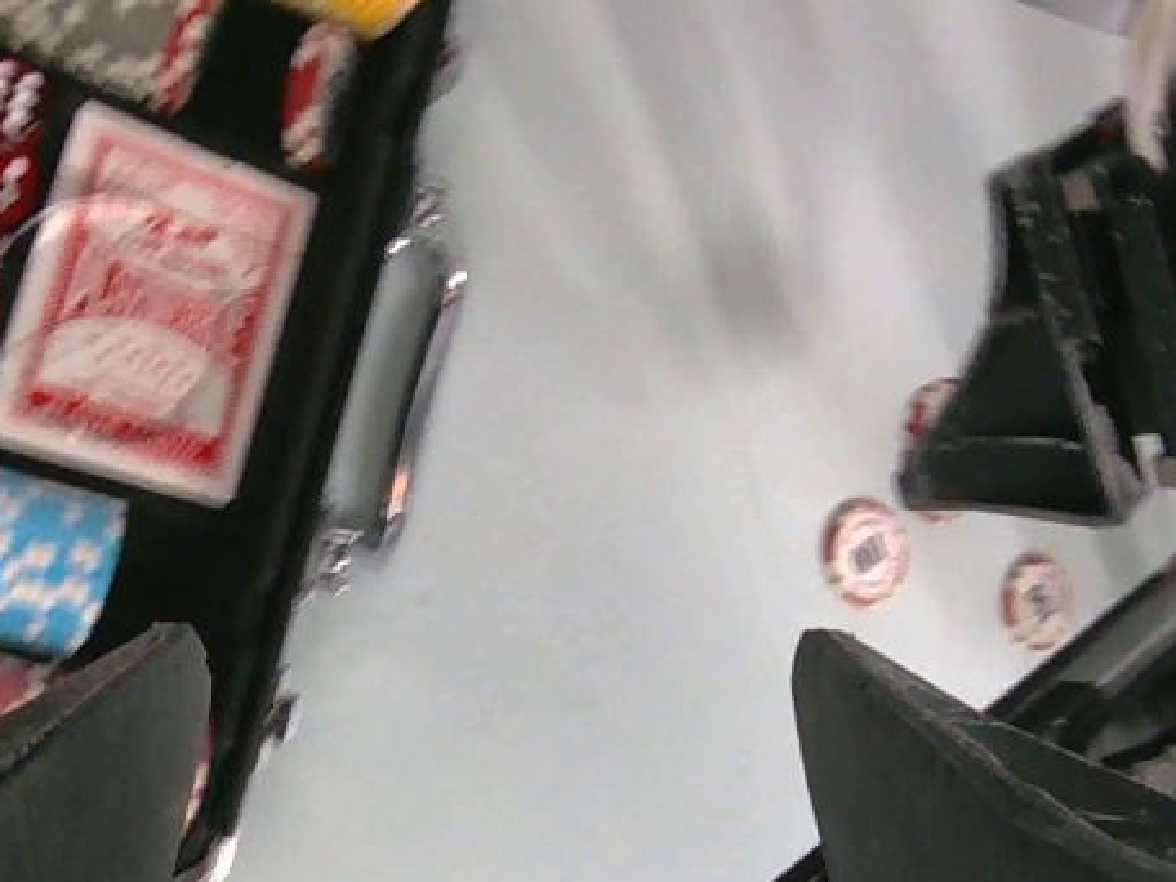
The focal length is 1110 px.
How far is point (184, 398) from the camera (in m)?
0.293
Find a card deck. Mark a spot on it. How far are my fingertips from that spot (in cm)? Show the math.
Where the fingertips would meet: pixel (487, 650), depth ≈ 14.9 cm
Card deck: pixel (148, 303), depth ≈ 28.8 cm
Ahead = object depth - fingertip depth = 28.8 - 14.9 = 13.9 cm
Right of the fingertips ≈ -9.0 cm
Down from the fingertips ≈ -7.4 cm
Straight-line distance = sqrt(ahead^2 + right^2 + down^2) = sqrt(13.9^2 + (-9.0)^2 + (-7.4)^2) = 18.1 cm
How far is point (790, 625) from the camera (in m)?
0.421
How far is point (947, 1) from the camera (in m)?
0.468
